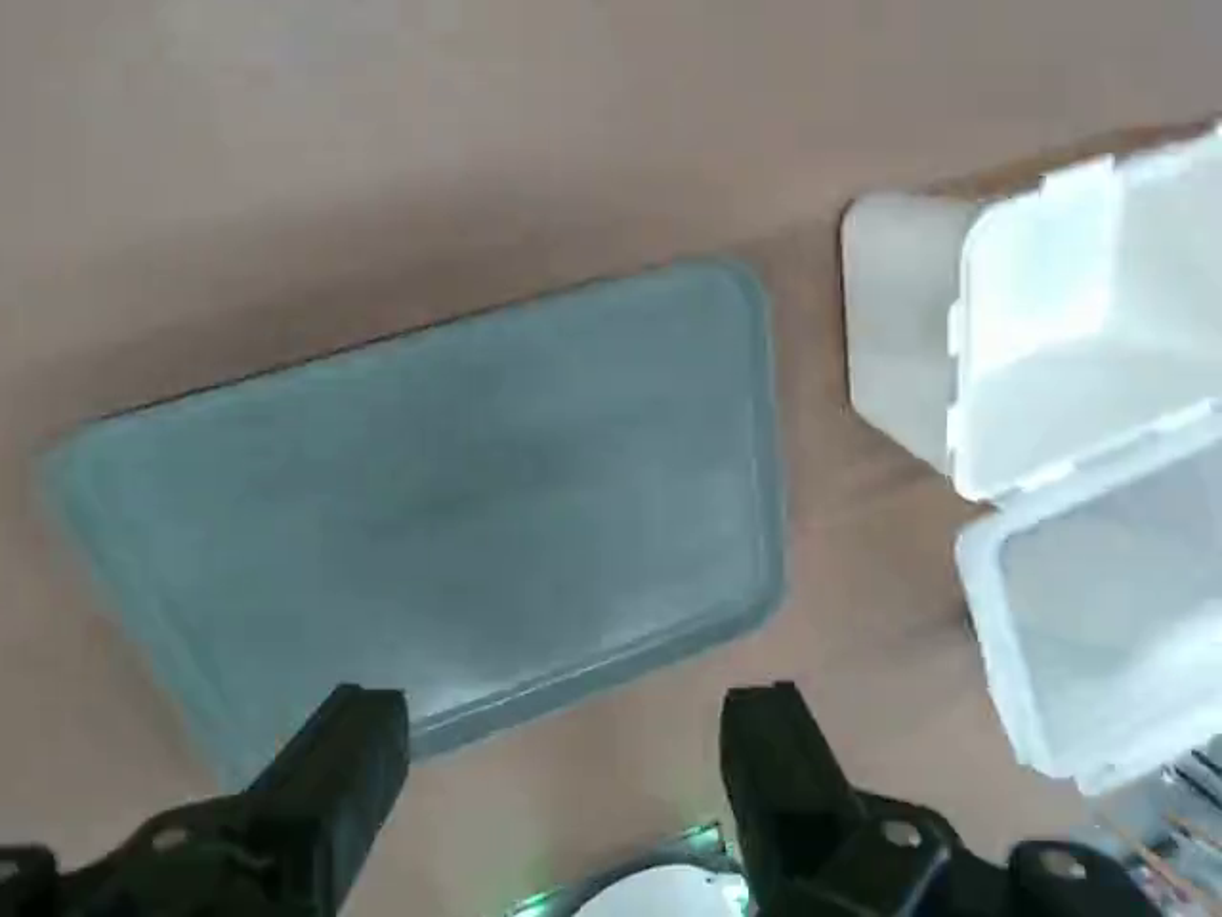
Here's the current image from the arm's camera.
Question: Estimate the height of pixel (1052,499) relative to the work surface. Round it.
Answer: 5 inches

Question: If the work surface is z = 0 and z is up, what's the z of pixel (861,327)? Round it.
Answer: 1 inch

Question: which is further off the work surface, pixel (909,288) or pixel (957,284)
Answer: pixel (957,284)

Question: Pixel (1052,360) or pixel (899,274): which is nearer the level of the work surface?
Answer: pixel (1052,360)

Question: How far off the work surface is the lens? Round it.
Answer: 14 inches

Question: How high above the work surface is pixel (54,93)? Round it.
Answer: 0 inches

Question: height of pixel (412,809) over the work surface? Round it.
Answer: 0 inches

